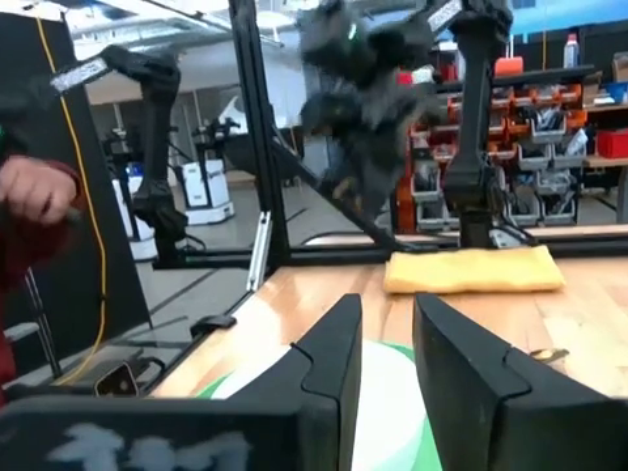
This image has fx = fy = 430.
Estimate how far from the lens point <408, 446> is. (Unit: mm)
roughly 256 mm
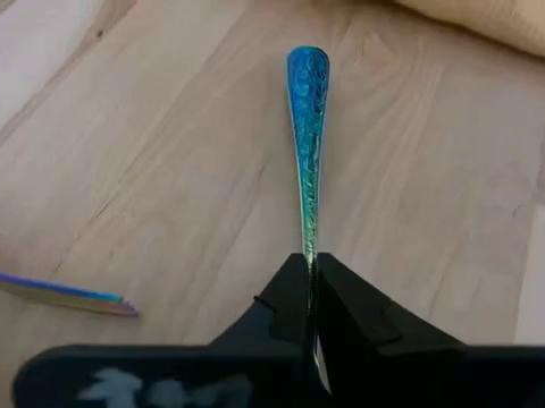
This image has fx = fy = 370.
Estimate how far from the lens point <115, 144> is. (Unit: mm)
roughly 135 mm
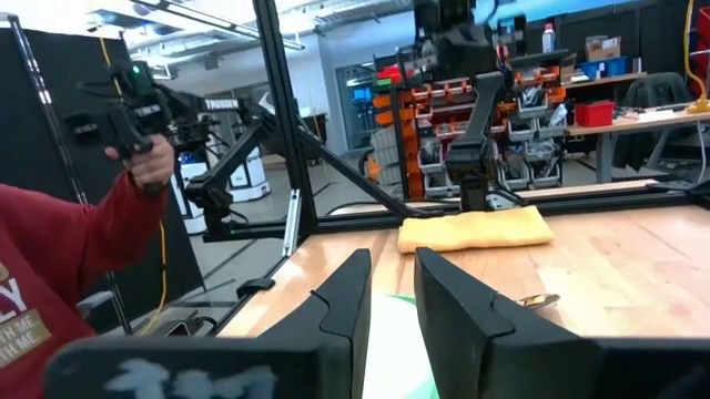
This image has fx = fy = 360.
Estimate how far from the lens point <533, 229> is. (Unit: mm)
roughly 582 mm
